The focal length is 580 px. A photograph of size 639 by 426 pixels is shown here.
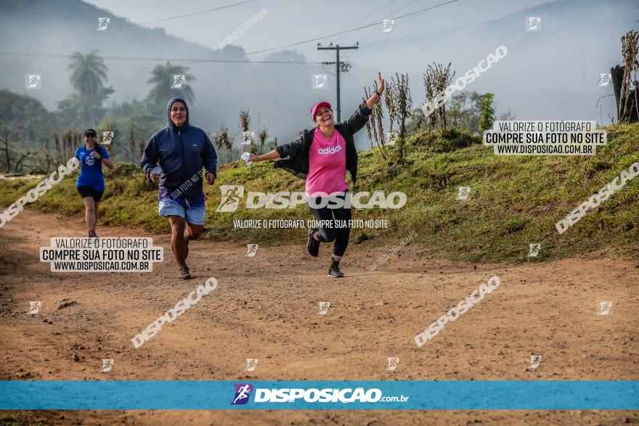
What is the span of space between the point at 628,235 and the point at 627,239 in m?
0.11

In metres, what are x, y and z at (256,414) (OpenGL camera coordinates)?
(-0.37, -1.20, -3.46)

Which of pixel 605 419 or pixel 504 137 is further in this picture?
pixel 504 137

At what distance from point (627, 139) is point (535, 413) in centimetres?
919

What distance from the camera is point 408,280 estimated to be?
716 cm

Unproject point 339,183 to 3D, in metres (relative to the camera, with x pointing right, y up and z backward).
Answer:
(0.25, 0.37, -7.31)

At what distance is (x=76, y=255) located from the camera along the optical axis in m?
9.73

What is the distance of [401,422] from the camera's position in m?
3.29

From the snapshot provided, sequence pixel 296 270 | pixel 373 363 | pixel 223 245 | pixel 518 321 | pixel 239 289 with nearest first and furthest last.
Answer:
pixel 373 363, pixel 518 321, pixel 239 289, pixel 296 270, pixel 223 245

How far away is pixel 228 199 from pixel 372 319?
993 cm

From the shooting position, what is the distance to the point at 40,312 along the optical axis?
20.4 ft

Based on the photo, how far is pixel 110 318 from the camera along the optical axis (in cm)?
584

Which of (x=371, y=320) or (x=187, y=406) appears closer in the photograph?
(x=187, y=406)

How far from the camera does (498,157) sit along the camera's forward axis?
41.0ft

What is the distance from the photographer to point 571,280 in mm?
6383

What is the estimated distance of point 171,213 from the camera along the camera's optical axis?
25.0ft

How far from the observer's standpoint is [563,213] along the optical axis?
8.90m

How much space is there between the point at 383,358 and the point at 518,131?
1002cm

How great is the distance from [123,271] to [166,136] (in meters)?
2.43

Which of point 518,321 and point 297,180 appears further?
point 297,180

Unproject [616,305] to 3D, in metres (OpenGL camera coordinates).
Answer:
(2.67, -0.83, -5.22)

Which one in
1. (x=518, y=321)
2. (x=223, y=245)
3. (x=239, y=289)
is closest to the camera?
(x=518, y=321)

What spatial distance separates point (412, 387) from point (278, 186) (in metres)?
11.3
